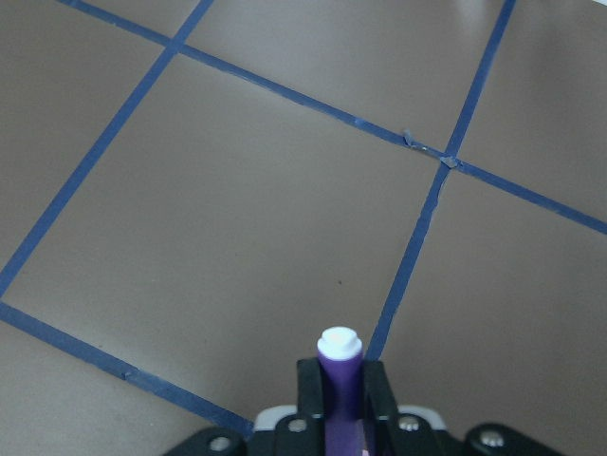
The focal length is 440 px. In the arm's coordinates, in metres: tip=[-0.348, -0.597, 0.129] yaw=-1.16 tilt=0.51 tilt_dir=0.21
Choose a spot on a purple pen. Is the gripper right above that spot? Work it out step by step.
Purple pen: pixel (340, 384)
Where the gripper would land: (305, 396)
Gap right in the picture ≈ -0.004 m
Gap up in the picture ≈ 0.000 m
Picture right, in the arm's axes = (cos(yaw), sin(yaw)) = (cos(-1.16), sin(-1.16)) = (0.399, -0.917)
Picture up, in the arm's axes = (-sin(yaw), cos(yaw)) = (0.917, 0.399)
Move = gap right * picture right + gap up * picture up = -0.004 * (0.399, -0.917) + 0.000 * (0.917, 0.399) = (-0.002, 0.004) m
New position = tip + move = (-0.348, -0.597) + (-0.002, 0.004) = (-0.350, -0.593) m
Length of the move = sqrt((-0.002)^2 + 0.004^2) = 0.004 m
Lined up (within 0.02 m)? 0.004 < 0.02, so yes
